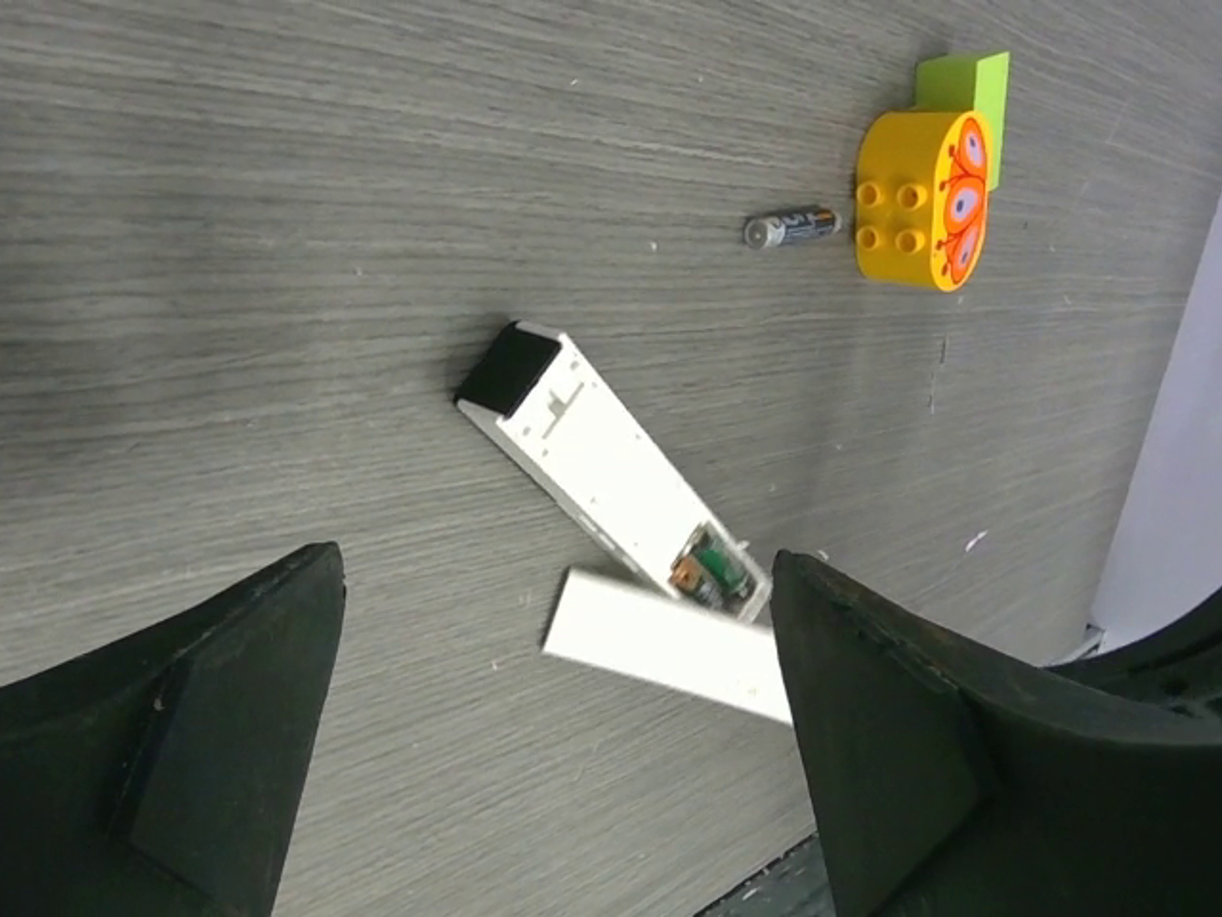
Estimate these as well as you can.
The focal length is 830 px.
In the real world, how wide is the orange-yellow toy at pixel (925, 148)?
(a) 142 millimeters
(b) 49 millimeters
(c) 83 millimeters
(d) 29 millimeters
b
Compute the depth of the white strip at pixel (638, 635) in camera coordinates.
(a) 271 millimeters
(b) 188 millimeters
a
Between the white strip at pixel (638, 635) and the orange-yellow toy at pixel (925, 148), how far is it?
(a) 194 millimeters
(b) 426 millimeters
a
